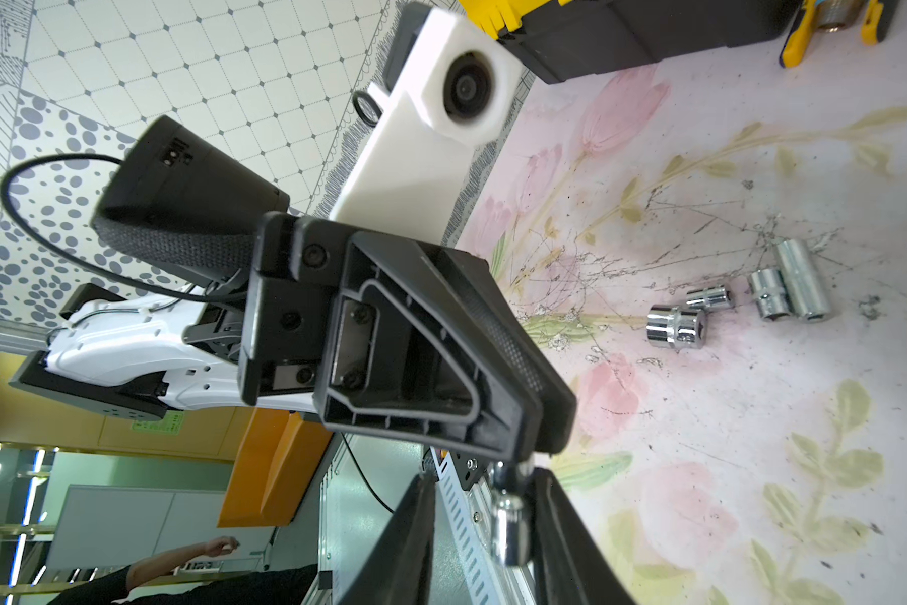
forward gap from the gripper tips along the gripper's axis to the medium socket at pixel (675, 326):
14.8 cm.
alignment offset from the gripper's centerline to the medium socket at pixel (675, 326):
14.1 cm to the right; 4.0 cm down.
